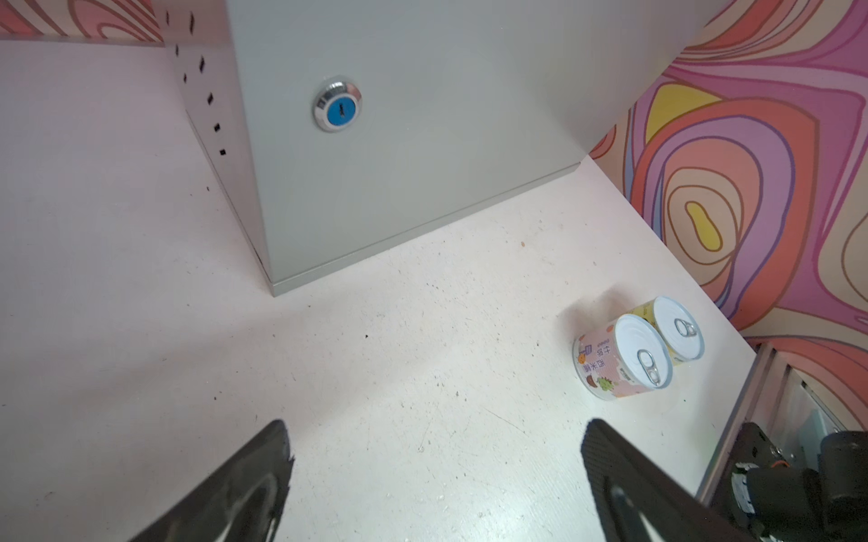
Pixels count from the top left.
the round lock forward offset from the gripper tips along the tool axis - 0.108 m.
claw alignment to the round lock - 0.046 m to the left; 0.089 m up.
